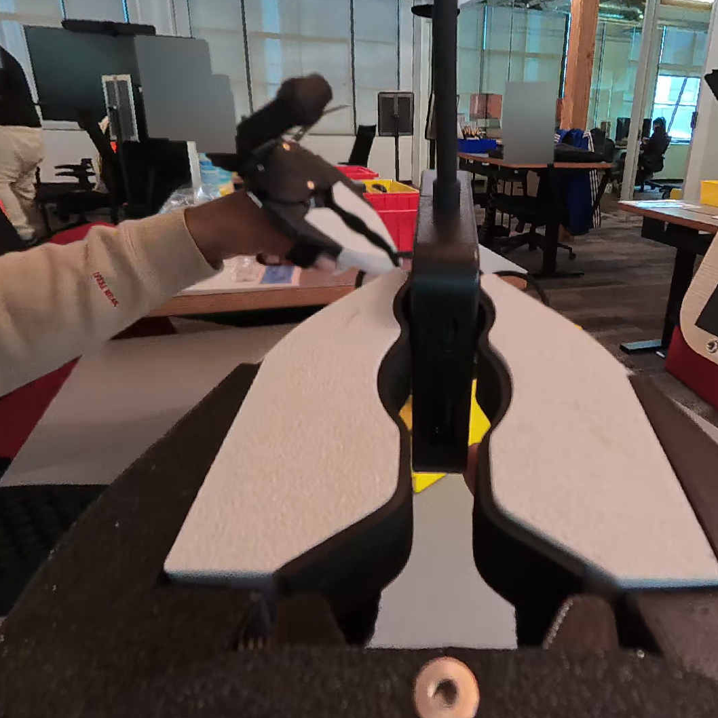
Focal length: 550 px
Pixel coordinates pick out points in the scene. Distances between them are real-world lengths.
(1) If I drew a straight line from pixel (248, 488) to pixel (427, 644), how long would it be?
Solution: The distance is about 0.367 meters.
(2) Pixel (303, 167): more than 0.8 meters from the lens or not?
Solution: Nope
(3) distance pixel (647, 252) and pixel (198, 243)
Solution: Around 4.815 meters.
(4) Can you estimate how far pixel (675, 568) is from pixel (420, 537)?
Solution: approx 0.443 meters
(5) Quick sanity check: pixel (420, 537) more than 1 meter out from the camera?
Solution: Nope
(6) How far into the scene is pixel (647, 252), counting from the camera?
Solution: About 4.403 meters.
